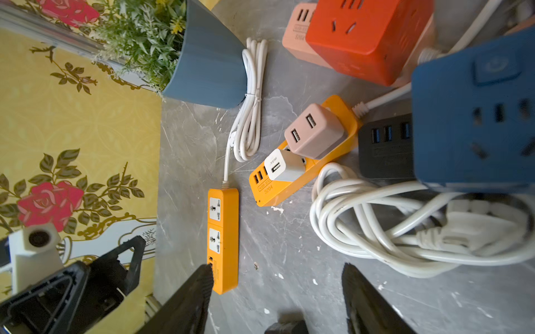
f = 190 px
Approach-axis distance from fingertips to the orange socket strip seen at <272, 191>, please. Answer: 139 mm
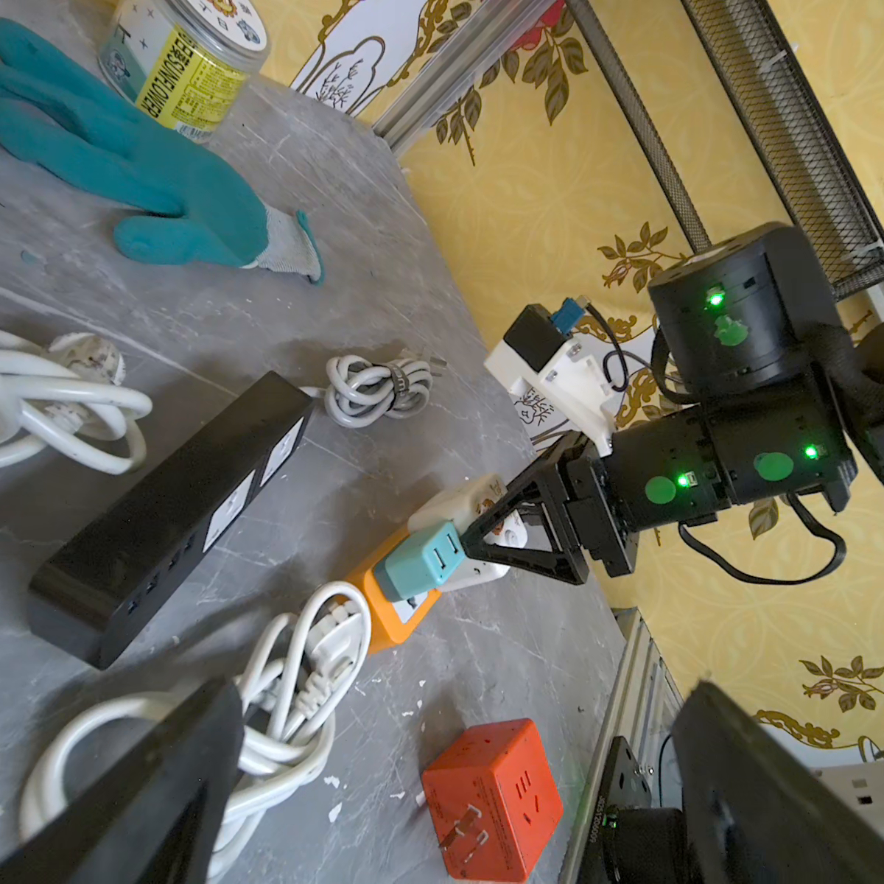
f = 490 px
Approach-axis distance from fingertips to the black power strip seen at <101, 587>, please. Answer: 75 mm
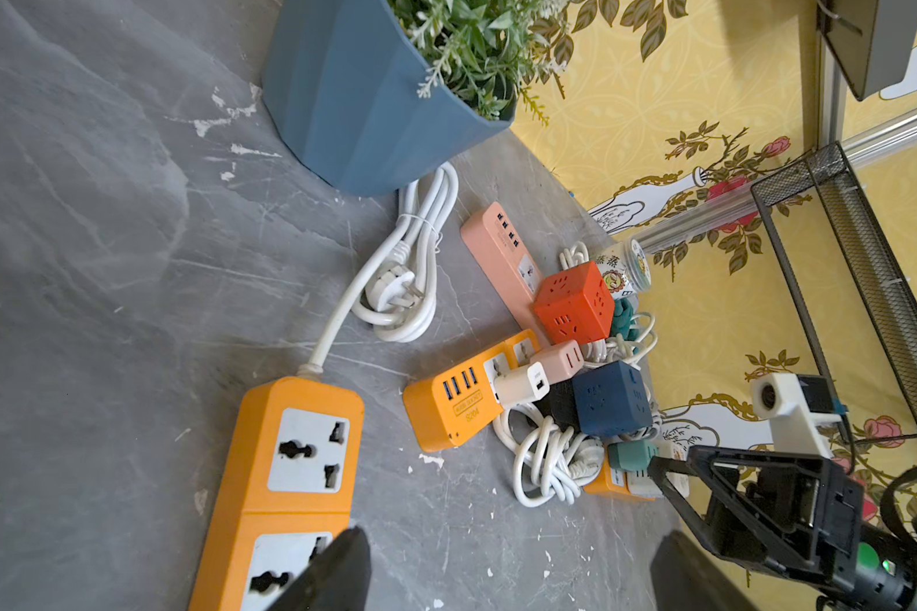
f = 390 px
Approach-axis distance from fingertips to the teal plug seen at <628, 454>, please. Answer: 272 mm
